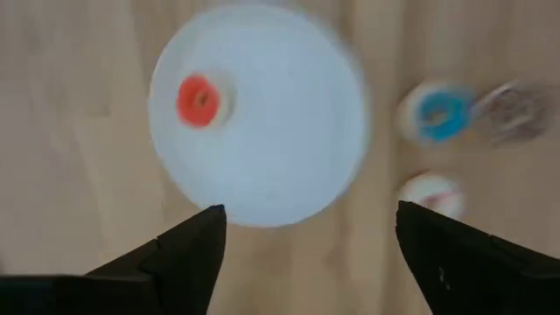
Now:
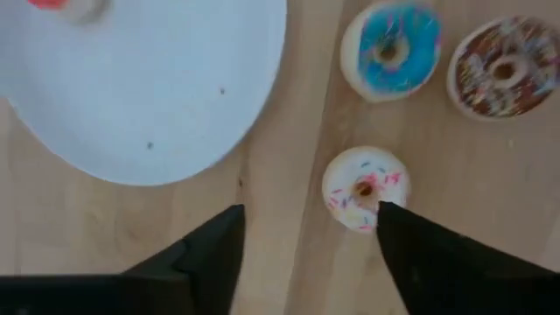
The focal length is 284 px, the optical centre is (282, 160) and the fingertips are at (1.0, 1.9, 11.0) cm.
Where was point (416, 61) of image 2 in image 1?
[456, 121]
